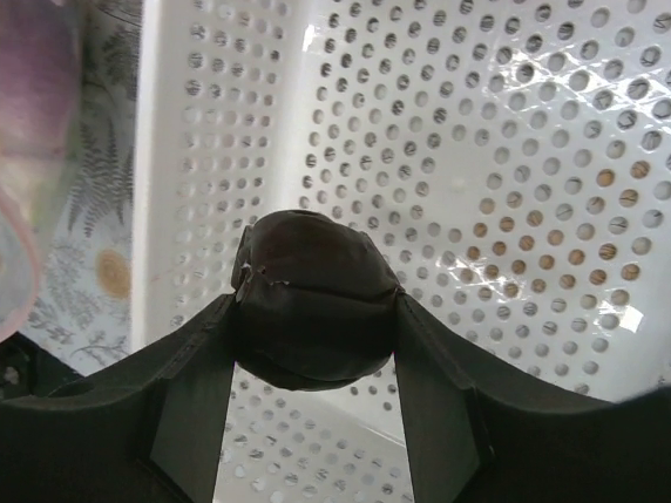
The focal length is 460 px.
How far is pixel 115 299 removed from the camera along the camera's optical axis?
362mm

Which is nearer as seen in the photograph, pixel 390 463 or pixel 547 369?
pixel 547 369

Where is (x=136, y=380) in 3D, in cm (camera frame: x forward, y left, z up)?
(7.9, 3.5, -2.2)

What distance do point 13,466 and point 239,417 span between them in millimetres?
231

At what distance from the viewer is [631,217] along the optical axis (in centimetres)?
19.3

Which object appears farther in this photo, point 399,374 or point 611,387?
point 611,387

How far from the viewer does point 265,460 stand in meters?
0.248

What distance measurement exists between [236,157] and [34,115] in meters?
0.103

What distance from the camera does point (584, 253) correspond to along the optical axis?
20.4 cm

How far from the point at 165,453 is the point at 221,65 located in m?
0.178

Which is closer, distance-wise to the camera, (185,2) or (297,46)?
(185,2)

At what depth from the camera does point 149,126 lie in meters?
0.190

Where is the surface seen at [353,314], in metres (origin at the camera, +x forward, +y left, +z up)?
(0.128, -0.005, -0.017)

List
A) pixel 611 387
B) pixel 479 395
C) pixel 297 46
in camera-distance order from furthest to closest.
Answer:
pixel 297 46 > pixel 611 387 > pixel 479 395

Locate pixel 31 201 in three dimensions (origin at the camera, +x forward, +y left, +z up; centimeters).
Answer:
(21.4, 14.6, 2.4)

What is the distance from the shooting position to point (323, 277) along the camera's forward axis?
128 mm

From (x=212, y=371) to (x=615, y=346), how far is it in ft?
0.596

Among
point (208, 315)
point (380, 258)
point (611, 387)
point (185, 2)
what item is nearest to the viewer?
point (208, 315)

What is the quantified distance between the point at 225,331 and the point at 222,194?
12.5cm

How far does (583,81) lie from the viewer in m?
0.190

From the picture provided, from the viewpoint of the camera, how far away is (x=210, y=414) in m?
0.109

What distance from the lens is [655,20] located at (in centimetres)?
17.6

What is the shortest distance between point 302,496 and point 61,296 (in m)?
0.288
